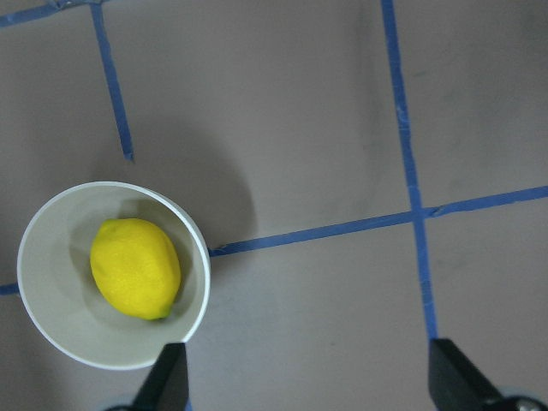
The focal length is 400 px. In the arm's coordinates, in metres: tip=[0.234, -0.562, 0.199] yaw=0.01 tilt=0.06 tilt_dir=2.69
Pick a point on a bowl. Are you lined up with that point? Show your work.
Bowl: pixel (65, 304)
Spot straight below the gripper: (302, 249)
Offset right in the picture ~ -0.202 m
Offset up in the picture ~ -0.036 m
Picture right, in the arm's axes = (cos(yaw), sin(yaw)) = (cos(0.01), sin(0.01)) = (1.000, 0.010)
Picture up, in the arm's axes = (-sin(yaw), cos(yaw)) = (-0.010, 1.000)
Move = offset right * picture right + offset up * picture up = -0.202 * (1.000, 0.010) + (-0.036) * (-0.010, 1.000) = (-0.202, -0.038) m
Target = tip + move = (0.234, -0.562) + (-0.202, -0.038) = (0.032, -0.600) m
Distance to move = sqrt((-0.202)**2 + (-0.038)**2) = 0.206 m
Lined up (within 0.02 m)? 0.206 >= 0.02, so no
